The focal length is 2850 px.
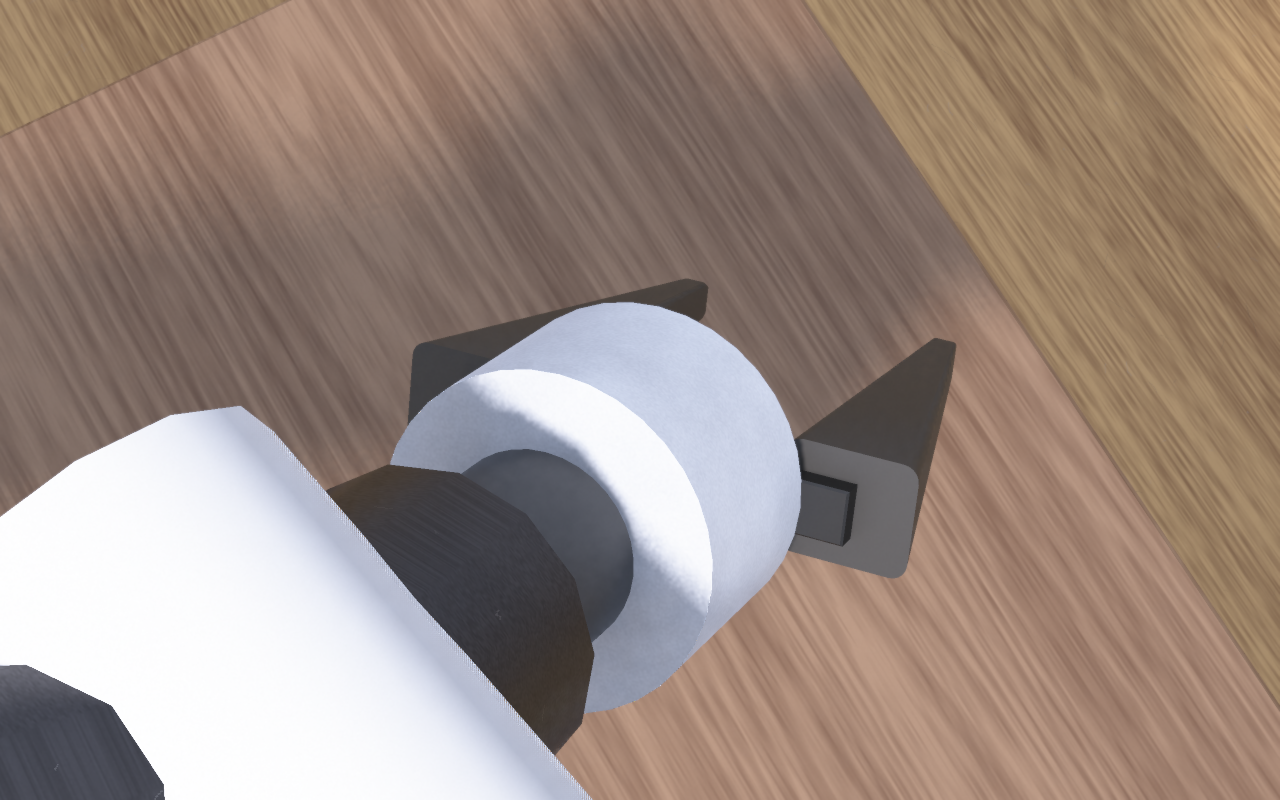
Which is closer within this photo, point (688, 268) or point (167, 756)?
point (167, 756)

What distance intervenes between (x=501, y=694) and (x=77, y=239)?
19.88 inches

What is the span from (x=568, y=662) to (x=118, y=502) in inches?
3.93

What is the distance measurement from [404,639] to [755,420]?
0.492 feet

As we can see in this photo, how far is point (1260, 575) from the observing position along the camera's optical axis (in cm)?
177.5

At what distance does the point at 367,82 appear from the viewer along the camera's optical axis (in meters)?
0.978

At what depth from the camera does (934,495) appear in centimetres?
92.2

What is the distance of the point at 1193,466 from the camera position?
1803mm

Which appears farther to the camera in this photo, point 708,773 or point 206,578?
point 708,773

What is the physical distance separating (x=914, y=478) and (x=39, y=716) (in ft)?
0.748

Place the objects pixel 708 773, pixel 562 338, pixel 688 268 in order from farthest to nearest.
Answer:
1. pixel 688 268
2. pixel 708 773
3. pixel 562 338

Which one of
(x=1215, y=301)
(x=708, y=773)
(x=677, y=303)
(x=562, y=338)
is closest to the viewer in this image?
(x=562, y=338)

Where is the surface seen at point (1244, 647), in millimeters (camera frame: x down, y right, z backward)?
(152, 372, -1757)

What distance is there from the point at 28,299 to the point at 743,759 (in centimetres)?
28.2

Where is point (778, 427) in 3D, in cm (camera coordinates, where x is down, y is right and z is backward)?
(0.6, 2.9, -60.3)

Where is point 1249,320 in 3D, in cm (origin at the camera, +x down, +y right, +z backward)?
(-5.1, 39.3, -184.2)

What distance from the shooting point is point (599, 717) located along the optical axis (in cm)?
89.2

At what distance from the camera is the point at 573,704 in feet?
1.727

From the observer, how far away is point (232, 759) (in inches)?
17.31

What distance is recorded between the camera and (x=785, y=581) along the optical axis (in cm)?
91.0

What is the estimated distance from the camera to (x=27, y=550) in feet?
1.484

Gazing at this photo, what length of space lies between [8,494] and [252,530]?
0.478m

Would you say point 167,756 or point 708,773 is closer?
point 167,756
